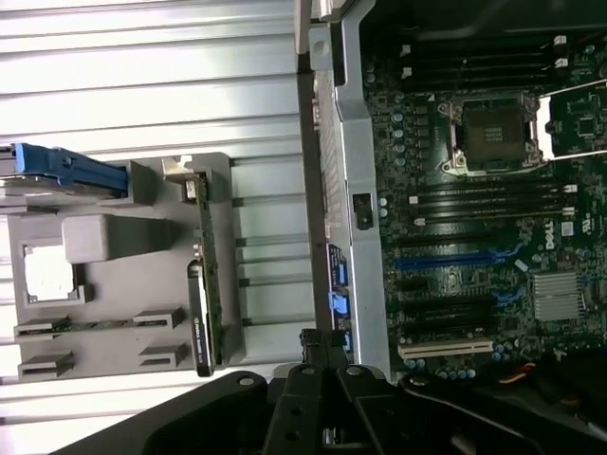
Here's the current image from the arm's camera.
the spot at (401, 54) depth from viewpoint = 13 inches
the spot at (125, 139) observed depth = 14 inches
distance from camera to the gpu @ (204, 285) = 11 inches
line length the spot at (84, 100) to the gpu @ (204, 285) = 9 inches
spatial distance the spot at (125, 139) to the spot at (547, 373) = 17 inches
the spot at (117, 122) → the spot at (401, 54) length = 11 inches
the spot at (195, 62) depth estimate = 14 inches
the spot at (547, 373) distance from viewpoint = 12 inches
